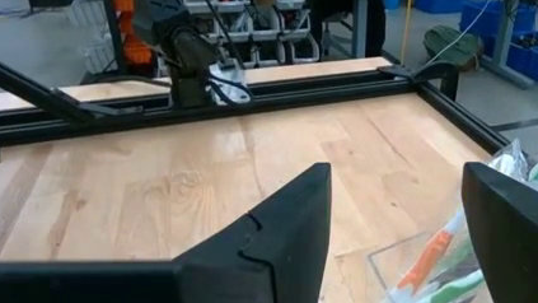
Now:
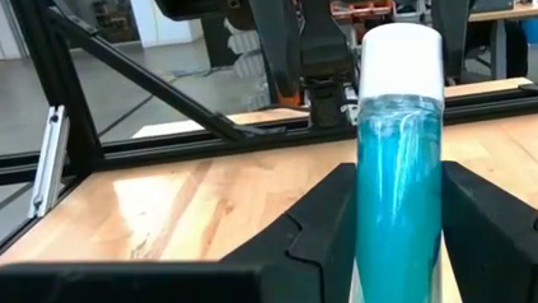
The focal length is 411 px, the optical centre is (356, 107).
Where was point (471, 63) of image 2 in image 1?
[334, 25]
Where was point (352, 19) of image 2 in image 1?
out of view
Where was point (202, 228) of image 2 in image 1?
[48, 227]
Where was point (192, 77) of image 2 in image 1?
[3, 17]
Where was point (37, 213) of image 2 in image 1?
out of view
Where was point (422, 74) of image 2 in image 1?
moved
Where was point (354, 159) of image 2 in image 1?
[220, 142]
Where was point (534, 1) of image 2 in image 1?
out of view
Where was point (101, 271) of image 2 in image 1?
on the gripper
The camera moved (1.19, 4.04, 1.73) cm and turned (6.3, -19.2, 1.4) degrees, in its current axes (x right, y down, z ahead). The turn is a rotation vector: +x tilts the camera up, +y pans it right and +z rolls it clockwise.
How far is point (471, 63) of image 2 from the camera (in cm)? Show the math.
Match in image 1: (334, 25)
Lens distortion: small
Without the rotation = (334, 25) rotated by (-6.3, 19.2, -1.4) degrees = (473, 68)
Disparity in y = 68 − 63 = 5 px, too small to triangulate
Estimated depth ≈ 289.6 cm
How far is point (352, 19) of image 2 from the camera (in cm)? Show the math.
Match in image 1: out of view, so can't triangulate
Estimated depth ≈ 212.2 cm
